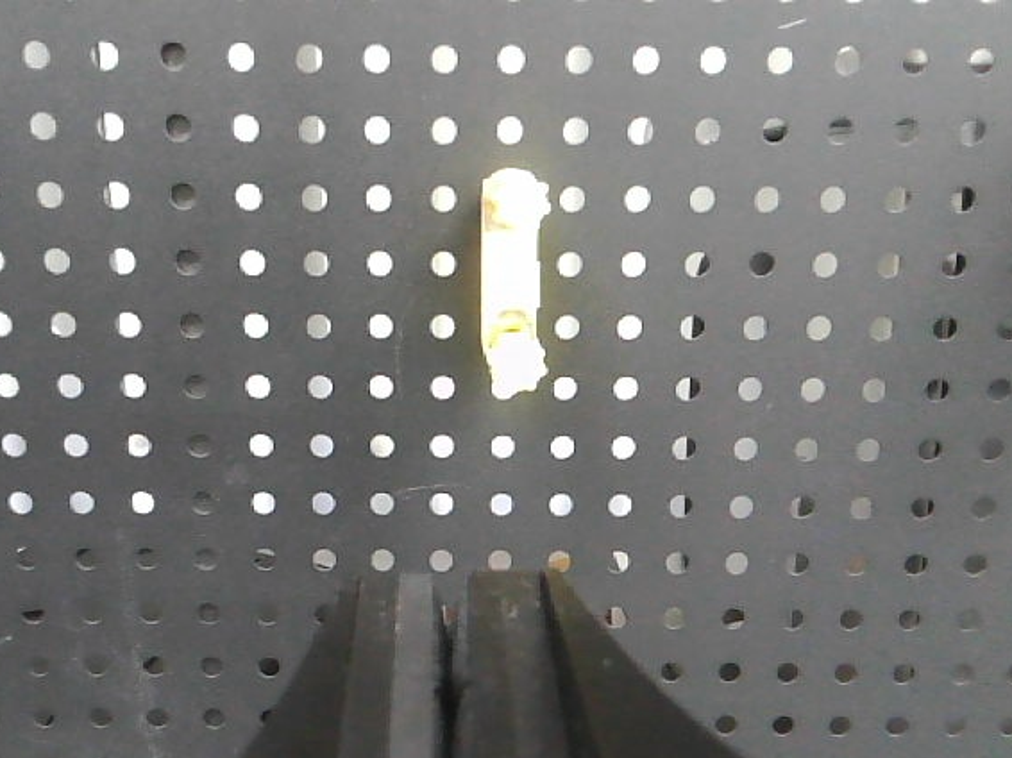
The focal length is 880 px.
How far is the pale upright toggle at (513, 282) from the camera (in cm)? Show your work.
Actual size ≈ 5.4 cm
Edge pixels: (511, 396), (516, 169)
Size in the image = sqrt((516 - 511)^2 + (396 - 169)^2) = 227 px
Depth = focal length * actual size / size in the image = 880 * 5.4 / 227 = 20.9 cm
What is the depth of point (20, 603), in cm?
24.3
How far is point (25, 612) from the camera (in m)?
0.244
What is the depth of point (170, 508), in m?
0.237
